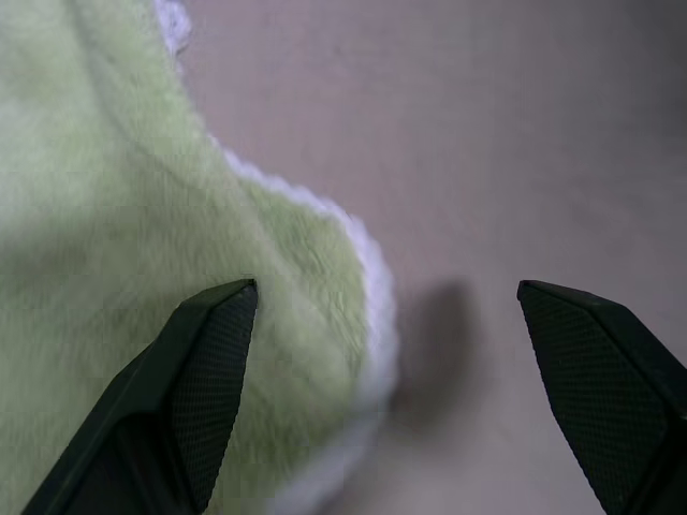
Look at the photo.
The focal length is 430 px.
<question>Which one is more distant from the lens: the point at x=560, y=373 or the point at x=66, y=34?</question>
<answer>point at x=66, y=34</answer>
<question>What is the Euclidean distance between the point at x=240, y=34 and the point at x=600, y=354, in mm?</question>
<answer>143</answer>
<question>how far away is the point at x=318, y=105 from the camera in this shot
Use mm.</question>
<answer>139</answer>
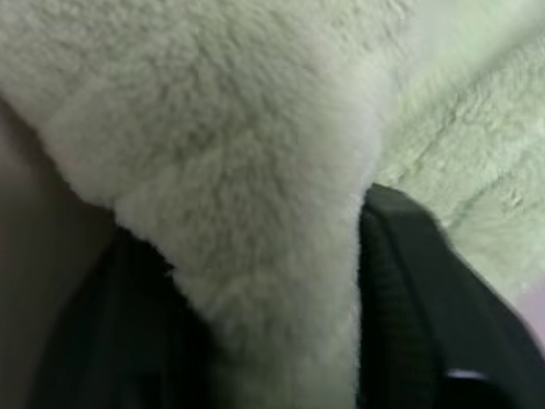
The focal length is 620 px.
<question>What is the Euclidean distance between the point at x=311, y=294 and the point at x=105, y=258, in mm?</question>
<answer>22</answer>
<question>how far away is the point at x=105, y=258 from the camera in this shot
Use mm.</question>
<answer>64</answer>
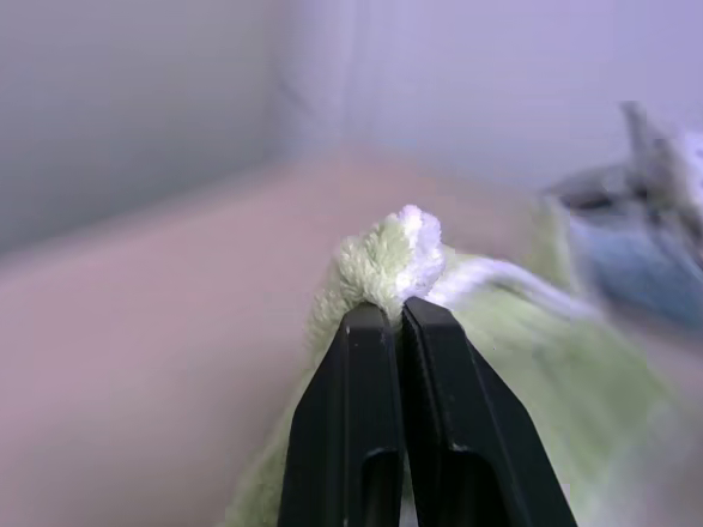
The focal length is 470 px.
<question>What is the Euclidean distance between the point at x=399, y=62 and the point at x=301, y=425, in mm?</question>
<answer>858</answer>
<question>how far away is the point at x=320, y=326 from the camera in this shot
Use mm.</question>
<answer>103</answer>
